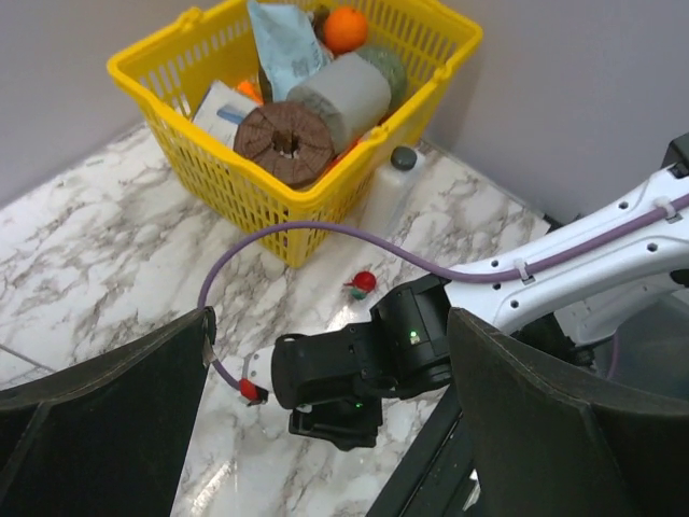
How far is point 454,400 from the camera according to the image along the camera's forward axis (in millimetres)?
612

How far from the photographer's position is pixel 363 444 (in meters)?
0.469

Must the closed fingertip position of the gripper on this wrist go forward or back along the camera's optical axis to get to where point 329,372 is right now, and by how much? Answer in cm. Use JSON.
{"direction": "forward", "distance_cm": 18.9}

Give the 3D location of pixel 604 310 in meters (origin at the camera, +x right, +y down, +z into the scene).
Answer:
(0.281, 0.051, 0.457)

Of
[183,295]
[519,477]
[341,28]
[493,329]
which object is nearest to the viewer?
[519,477]

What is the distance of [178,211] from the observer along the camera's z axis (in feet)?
2.291

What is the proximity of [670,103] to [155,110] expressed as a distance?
2.248 ft

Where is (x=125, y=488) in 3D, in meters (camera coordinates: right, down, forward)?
(-0.048, 0.049, 0.091)

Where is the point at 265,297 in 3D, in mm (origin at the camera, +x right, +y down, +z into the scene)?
(-126, 52, 647)

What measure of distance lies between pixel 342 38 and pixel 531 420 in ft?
2.454

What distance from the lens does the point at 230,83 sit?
67.8 cm

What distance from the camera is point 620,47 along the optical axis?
1.897 feet

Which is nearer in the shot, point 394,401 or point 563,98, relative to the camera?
point 394,401

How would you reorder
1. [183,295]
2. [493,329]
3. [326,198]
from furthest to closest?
[183,295] > [326,198] > [493,329]

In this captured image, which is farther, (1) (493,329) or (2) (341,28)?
(2) (341,28)

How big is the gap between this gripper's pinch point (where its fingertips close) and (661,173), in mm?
270

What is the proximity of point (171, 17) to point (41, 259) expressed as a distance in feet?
1.459

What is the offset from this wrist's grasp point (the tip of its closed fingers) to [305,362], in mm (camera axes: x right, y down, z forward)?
(-27, 60, 188)

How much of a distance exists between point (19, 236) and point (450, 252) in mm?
689

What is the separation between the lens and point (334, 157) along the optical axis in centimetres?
56.9

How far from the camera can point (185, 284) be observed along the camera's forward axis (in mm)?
639

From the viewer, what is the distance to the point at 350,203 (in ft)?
2.195

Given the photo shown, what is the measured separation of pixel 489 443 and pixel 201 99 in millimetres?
618

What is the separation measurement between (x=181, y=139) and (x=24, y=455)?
1.799ft

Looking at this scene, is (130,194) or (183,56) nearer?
(183,56)

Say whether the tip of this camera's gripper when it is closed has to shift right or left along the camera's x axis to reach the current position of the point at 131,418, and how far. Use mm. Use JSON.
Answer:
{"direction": "left", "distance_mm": 42}

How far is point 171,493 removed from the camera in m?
0.115
